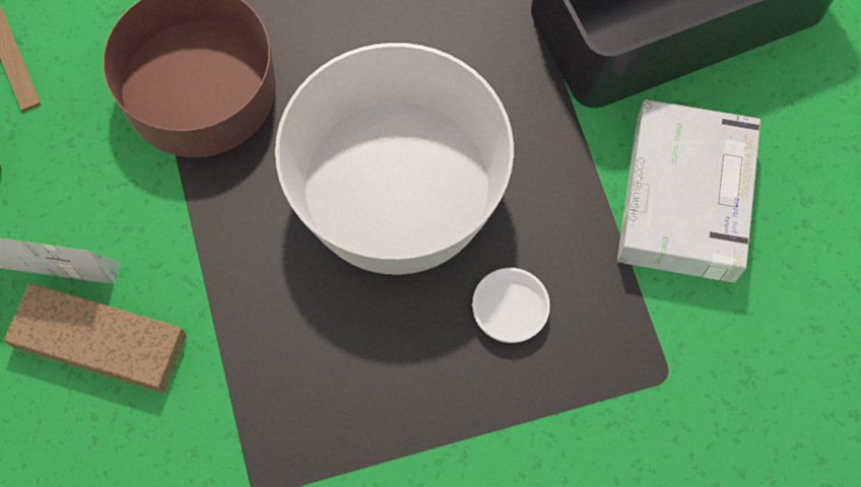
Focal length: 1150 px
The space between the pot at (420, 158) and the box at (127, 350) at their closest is 12.5 cm.
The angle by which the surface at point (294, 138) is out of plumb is 11°.
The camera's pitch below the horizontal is 70°.
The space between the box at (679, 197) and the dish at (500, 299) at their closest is 6.6 cm.
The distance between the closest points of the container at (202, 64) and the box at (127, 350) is 14.3 cm.
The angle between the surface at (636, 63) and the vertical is 0°.
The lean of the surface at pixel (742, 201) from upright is 90°.
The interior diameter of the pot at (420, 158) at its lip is 17.7 cm.
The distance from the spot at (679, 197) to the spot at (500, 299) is 16.4 cm.
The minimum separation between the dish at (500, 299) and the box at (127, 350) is 22.7 cm.
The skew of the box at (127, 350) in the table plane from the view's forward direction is 74°.
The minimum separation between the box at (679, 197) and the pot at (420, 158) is 10.2 cm.
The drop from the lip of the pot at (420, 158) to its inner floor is 7.1 cm.
